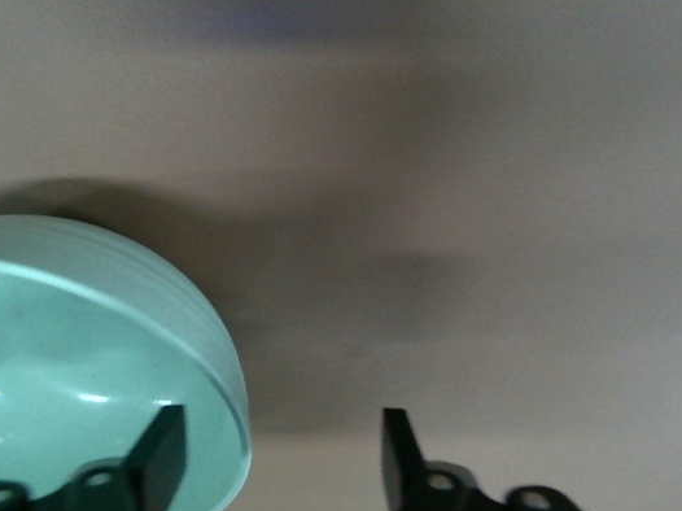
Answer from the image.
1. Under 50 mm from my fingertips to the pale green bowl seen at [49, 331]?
nope
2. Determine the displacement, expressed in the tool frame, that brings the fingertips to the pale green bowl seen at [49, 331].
left: 91 mm, up: 25 mm, forward: 29 mm
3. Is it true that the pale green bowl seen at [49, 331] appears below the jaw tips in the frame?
nope
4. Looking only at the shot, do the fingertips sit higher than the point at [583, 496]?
yep
